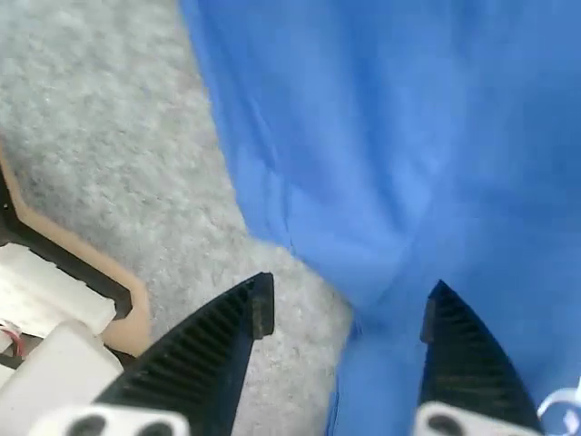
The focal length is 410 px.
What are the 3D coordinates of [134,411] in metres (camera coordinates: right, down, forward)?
(-0.030, 0.035, 0.075)

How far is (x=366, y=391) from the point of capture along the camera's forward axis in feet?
0.67

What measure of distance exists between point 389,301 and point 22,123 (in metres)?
0.16

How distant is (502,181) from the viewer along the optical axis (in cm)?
13.6

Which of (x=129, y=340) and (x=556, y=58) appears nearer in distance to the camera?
(x=556, y=58)

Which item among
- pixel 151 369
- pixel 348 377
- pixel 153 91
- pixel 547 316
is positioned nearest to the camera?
pixel 151 369

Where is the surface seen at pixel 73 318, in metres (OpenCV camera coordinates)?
(-0.101, 0.045, 0.184)

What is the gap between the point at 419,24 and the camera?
11.5 cm

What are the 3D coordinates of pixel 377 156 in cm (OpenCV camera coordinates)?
(2.6, -2.1, 13.8)

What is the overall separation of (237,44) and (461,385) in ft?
0.36

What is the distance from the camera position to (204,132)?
5.67 inches

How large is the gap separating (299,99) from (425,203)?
2.25 inches

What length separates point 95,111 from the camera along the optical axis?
146mm

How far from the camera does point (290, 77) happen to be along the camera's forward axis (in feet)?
0.42

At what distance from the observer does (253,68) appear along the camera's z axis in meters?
0.13

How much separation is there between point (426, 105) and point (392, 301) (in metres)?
0.08

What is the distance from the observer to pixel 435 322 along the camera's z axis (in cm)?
10.4

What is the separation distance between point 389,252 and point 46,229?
151 mm

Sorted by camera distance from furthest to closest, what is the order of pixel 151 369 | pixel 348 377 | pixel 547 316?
pixel 348 377 → pixel 547 316 → pixel 151 369

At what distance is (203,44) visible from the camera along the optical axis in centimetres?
12.7

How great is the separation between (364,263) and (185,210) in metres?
0.07

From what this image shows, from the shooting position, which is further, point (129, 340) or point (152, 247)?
point (129, 340)

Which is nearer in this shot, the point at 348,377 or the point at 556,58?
the point at 556,58
